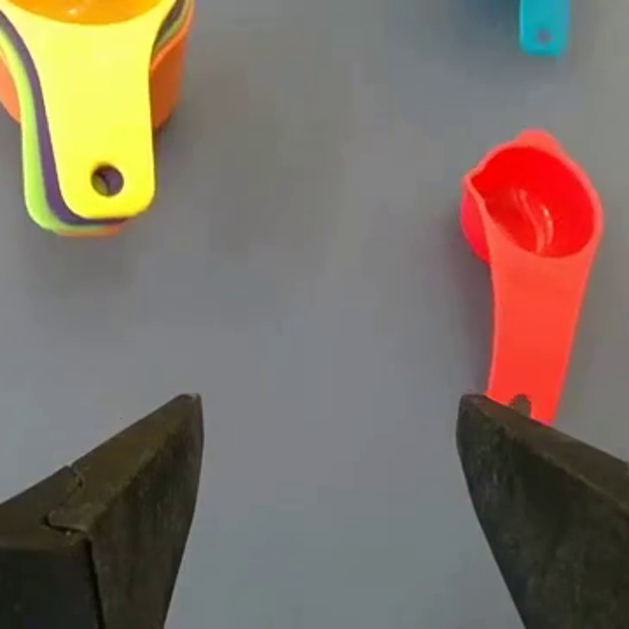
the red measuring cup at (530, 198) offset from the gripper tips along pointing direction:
0.182 m
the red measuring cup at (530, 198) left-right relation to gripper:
right
